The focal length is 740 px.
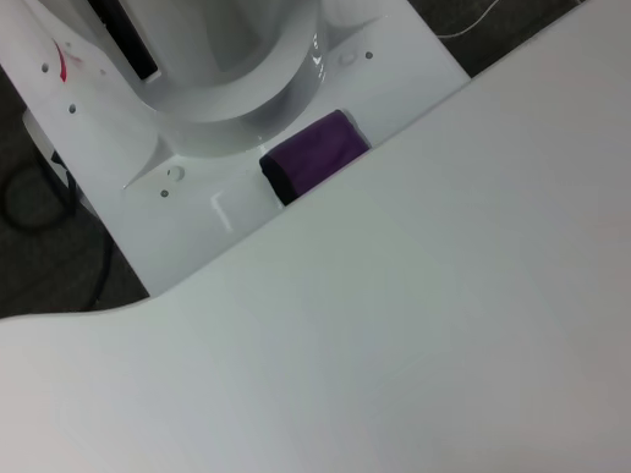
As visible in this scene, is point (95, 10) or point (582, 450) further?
point (95, 10)

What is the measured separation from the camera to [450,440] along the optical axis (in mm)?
210

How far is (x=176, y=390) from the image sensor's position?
0.715ft

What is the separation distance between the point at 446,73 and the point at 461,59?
285 millimetres

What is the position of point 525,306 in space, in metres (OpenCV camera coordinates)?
(0.061, 0.020, 0.217)

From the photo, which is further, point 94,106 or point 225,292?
point 94,106

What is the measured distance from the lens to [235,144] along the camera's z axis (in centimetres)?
76.5

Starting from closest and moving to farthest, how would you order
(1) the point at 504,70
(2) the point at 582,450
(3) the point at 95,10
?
(2) the point at 582,450 < (1) the point at 504,70 < (3) the point at 95,10

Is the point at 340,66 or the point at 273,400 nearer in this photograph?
the point at 273,400

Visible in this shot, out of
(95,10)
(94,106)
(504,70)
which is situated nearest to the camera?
(504,70)

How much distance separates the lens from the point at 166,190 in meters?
0.778

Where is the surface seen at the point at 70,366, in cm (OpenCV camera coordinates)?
(-7.4, 3.9, 22.2)

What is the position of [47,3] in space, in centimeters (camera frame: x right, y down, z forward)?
(-19.7, -17.2, 54.7)

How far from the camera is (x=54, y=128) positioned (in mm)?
802

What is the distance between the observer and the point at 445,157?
0.750 ft

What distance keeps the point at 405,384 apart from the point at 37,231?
932 millimetres

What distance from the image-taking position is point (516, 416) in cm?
21.0

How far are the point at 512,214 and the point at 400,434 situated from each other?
2.87 inches

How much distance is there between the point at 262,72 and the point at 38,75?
0.923 ft

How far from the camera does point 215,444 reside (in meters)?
0.213

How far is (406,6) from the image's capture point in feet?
2.668

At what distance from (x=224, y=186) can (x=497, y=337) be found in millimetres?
587

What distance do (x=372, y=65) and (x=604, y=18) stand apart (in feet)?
1.906
